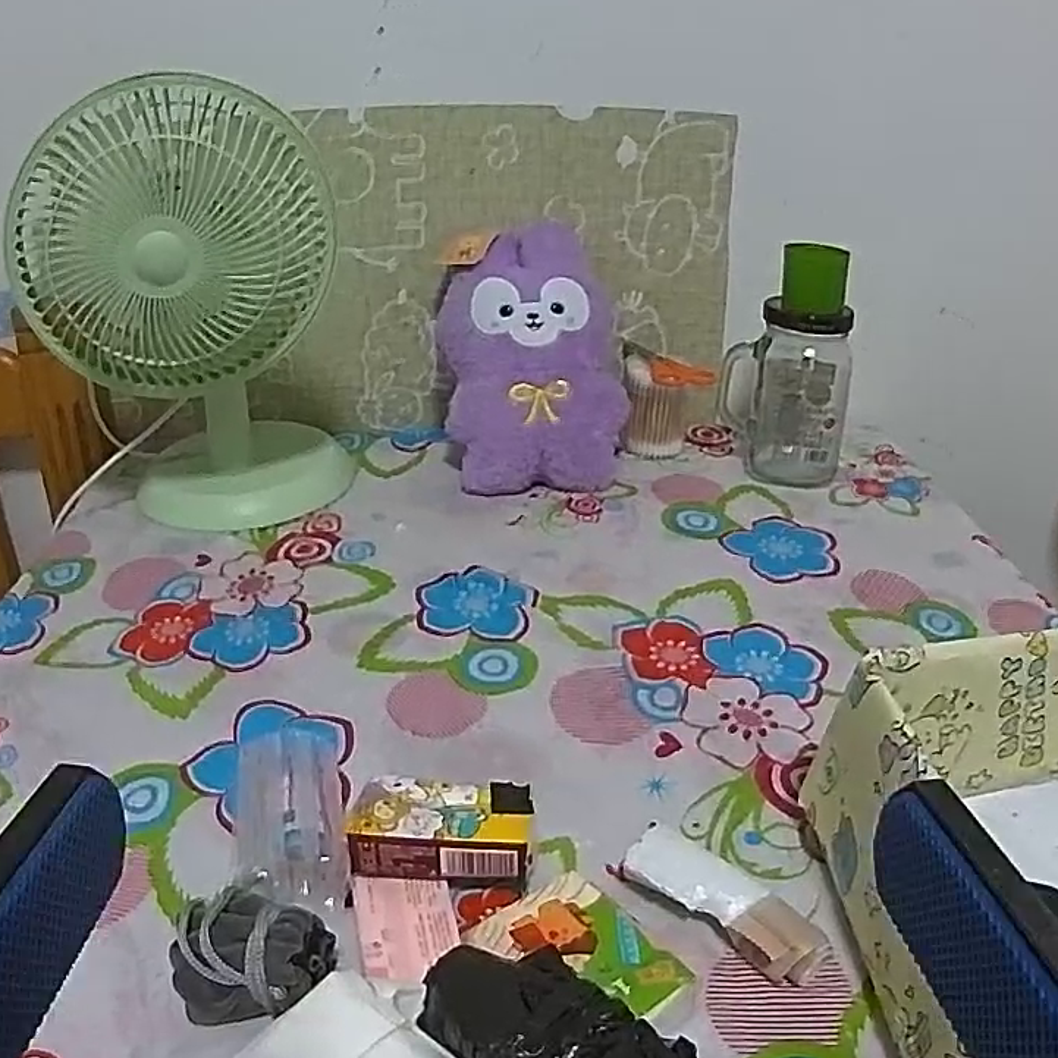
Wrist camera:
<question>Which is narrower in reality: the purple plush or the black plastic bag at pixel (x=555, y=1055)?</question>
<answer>the black plastic bag</answer>
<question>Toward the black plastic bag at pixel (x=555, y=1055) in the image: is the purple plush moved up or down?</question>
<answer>down</answer>
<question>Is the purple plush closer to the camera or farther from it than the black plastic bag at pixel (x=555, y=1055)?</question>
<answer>farther</answer>
